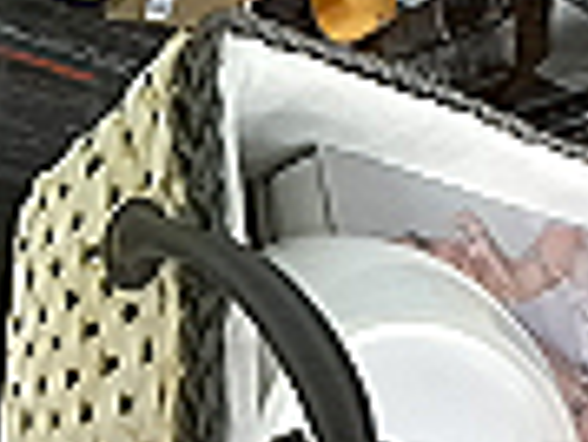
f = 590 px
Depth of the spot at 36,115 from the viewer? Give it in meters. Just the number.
0.790
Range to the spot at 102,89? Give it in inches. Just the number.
34.1
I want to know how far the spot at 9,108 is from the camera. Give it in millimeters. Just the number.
767
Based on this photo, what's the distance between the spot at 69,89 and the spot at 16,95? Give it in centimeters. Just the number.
8.0
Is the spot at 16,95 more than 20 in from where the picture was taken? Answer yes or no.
Yes.
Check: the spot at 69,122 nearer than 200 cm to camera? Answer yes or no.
Yes.
